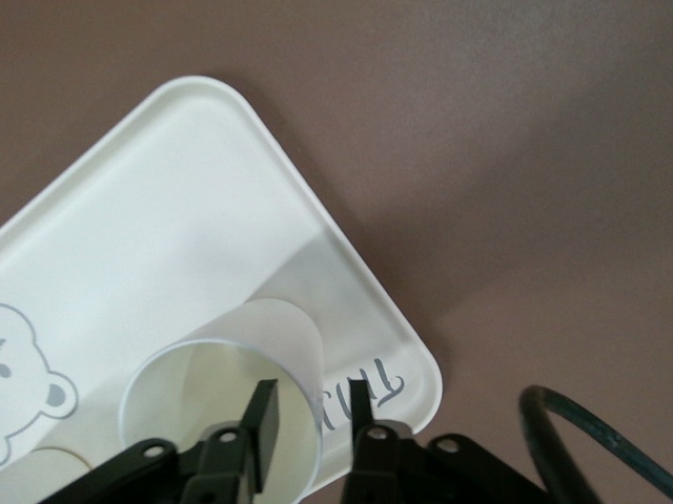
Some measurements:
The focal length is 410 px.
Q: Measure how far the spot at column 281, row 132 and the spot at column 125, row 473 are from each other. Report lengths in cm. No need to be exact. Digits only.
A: 16
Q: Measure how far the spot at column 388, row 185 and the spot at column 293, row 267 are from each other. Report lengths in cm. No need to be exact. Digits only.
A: 7
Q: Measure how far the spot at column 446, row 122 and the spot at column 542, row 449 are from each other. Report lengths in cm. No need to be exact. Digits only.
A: 15
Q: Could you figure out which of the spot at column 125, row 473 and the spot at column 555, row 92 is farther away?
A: spot at column 555, row 92
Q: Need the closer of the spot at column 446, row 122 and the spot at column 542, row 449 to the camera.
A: spot at column 542, row 449
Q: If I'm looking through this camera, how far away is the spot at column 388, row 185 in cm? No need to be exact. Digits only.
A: 21
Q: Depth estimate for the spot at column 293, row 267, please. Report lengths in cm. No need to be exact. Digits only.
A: 22
